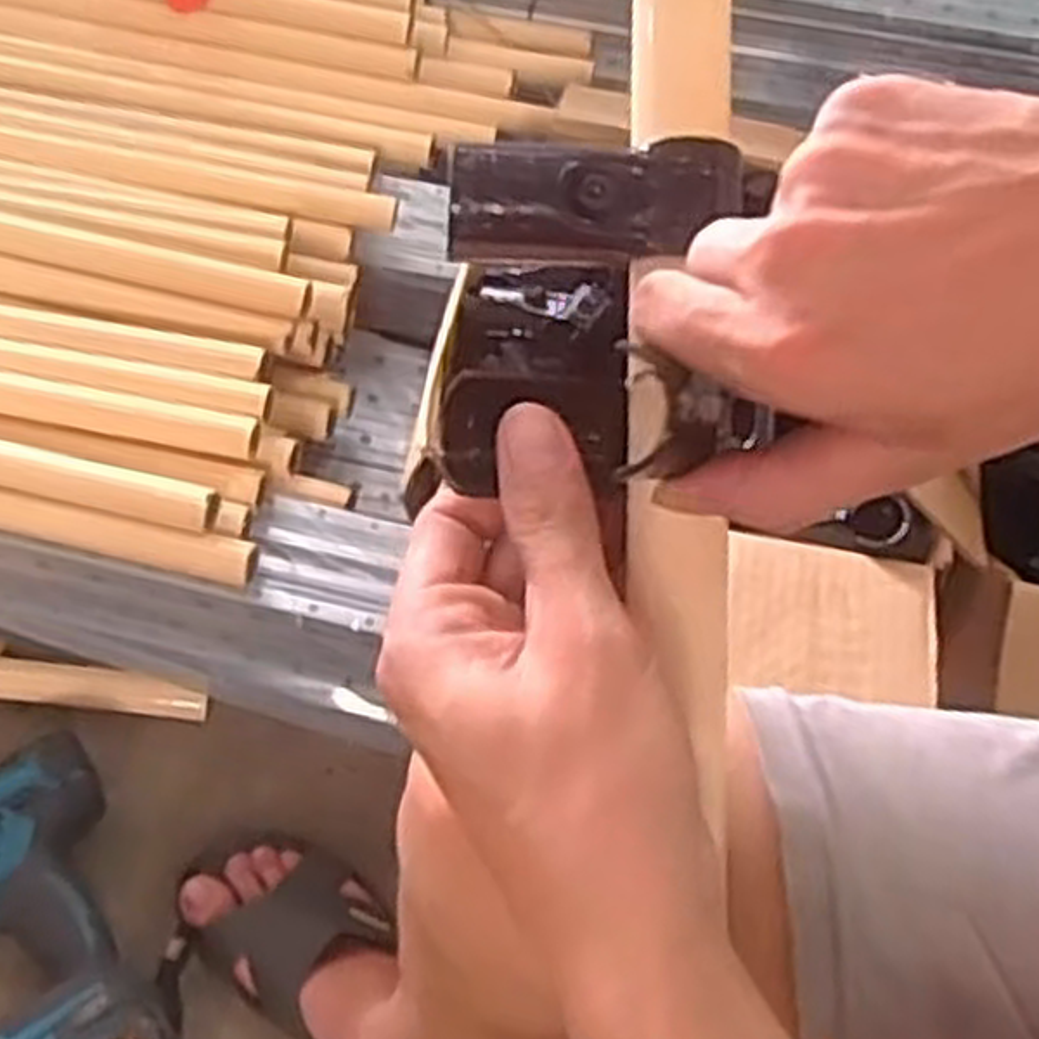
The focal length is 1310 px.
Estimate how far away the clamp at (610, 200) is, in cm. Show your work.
Opposite edges: (448, 202), (771, 197)
Real size ≈ 8.8 cm
Apparent size = √((771 − 448)² + (202 − 197)²) = 323 px
Depth = focal length × real size ÷ apparent size = 1310 × 8.8 ÷ 323 = 35.7 cm
